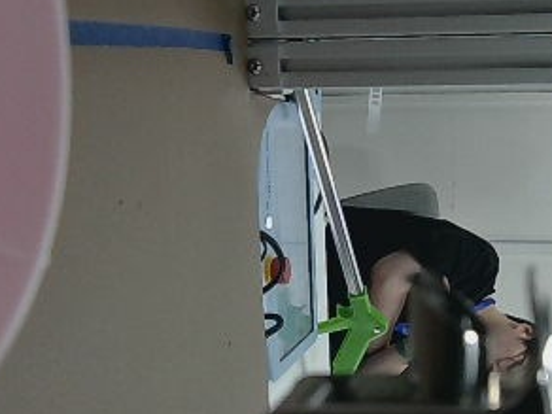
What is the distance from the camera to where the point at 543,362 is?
0.18 meters

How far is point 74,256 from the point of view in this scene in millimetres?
366

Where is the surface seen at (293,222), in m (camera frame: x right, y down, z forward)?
(0.021, 0.018, 1.021)

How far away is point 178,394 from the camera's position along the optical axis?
18.62 inches

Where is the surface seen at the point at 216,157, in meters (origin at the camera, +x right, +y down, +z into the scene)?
(-0.035, -0.029, 0.531)

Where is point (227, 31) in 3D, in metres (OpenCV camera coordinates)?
(-0.028, -0.106, 0.548)

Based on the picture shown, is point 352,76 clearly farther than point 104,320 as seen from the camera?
Yes

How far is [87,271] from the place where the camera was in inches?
14.83

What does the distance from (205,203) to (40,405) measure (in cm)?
19.8

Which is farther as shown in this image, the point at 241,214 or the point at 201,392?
the point at 241,214

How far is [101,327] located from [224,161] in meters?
0.18

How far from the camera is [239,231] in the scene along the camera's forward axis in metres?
0.58

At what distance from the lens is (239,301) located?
0.58 meters

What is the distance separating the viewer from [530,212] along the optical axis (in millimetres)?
2444

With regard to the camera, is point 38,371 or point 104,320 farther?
point 104,320

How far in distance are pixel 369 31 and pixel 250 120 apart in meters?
0.10

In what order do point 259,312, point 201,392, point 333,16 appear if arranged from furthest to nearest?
1. point 259,312
2. point 333,16
3. point 201,392

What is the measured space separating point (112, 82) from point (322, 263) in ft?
2.59

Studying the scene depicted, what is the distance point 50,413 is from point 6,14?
26.6cm

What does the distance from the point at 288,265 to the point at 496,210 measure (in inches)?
65.79

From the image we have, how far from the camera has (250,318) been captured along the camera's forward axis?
60.0cm

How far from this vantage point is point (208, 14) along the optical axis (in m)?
0.52

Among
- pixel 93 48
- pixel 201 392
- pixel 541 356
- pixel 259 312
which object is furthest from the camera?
pixel 259 312
